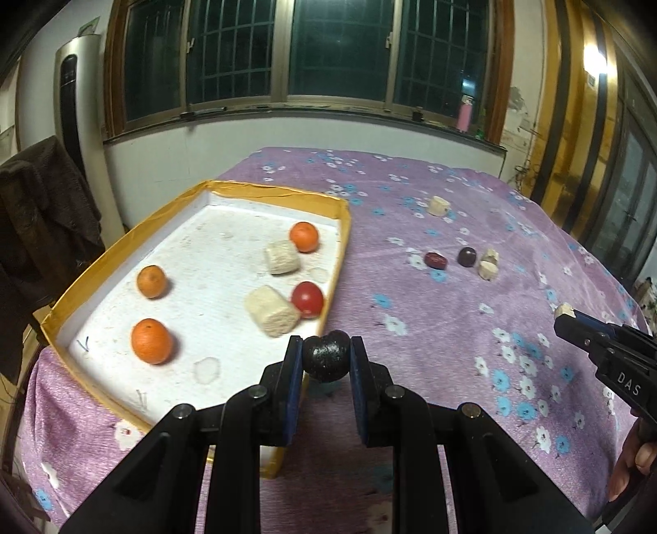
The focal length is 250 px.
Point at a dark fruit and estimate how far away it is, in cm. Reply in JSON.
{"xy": [326, 356], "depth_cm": 10.7}
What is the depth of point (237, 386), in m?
0.15
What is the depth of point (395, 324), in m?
0.21
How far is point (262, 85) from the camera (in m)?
1.15
